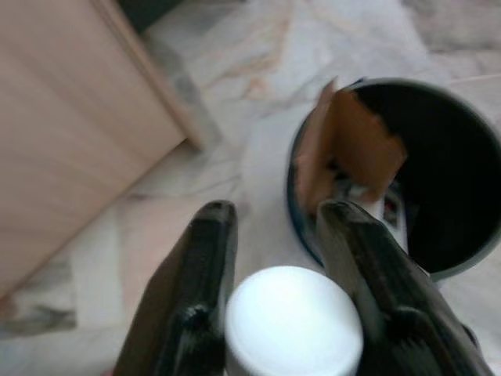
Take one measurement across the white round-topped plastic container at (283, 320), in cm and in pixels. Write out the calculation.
Physical size: about 2.6 cm
Endpoints: (226, 320), (359, 320)
Size in pixels = 359 - 226 = 133 px
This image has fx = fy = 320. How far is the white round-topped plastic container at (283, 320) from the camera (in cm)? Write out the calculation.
Depth = focal length * physical size / size in pixels = 320 * 2.6 / 133 = 6.3 cm
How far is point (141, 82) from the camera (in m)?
0.48
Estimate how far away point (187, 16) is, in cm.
89.0
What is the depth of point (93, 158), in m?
0.52
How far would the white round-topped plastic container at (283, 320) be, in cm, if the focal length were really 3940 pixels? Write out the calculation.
Depth = focal length * physical size / size in pixels = 3940 * 2.6 / 133 = 77.0 cm
